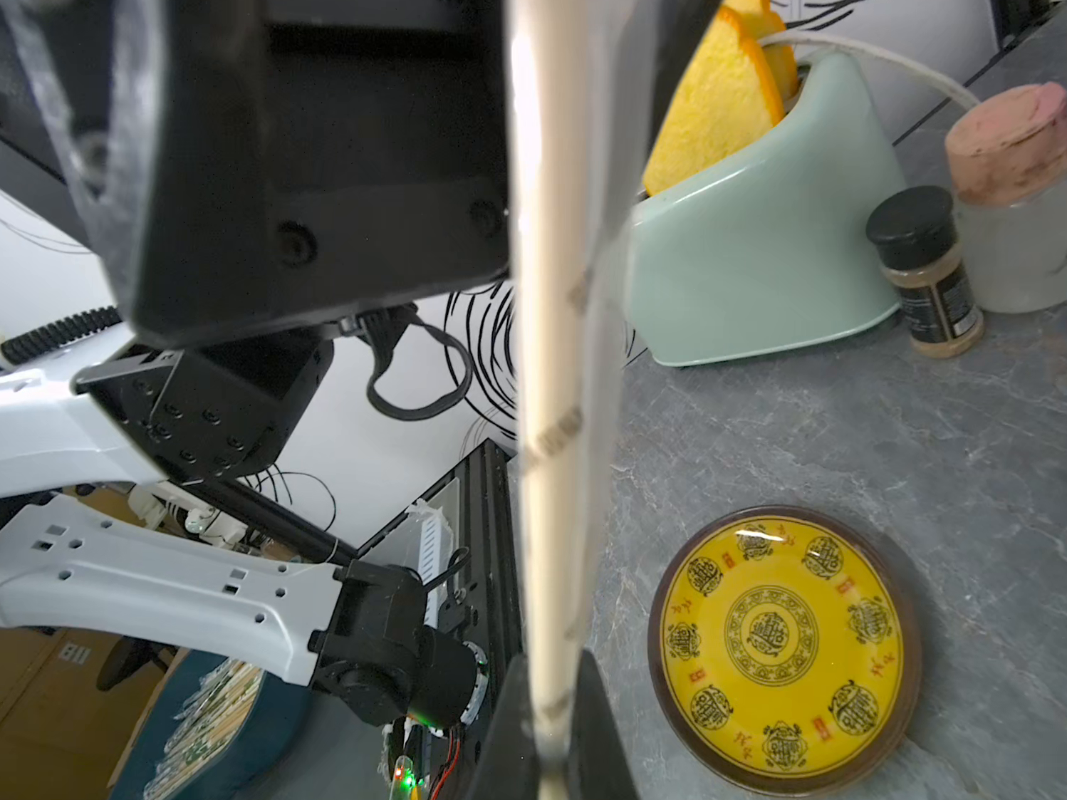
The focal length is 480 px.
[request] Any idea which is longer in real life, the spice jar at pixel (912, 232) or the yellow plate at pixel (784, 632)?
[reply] The yellow plate.
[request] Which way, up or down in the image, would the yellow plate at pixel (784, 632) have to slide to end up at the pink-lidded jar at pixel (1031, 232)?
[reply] Up.
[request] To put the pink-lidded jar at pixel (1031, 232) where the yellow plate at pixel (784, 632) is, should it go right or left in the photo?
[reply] Left.
